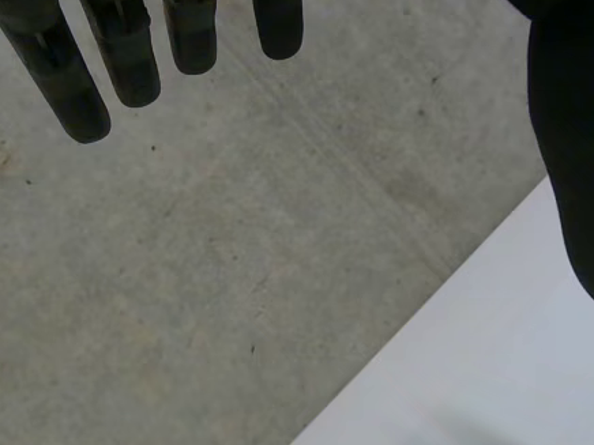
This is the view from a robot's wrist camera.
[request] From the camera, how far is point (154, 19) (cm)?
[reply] 54.3 cm
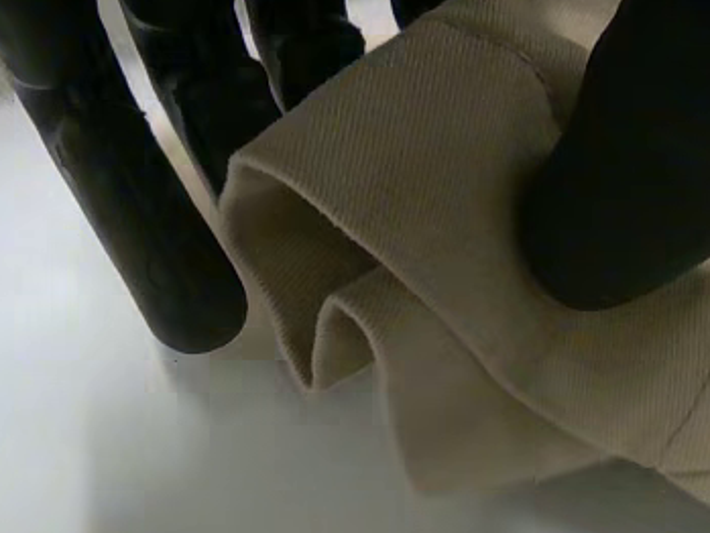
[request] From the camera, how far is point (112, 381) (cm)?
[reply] 34.2 cm
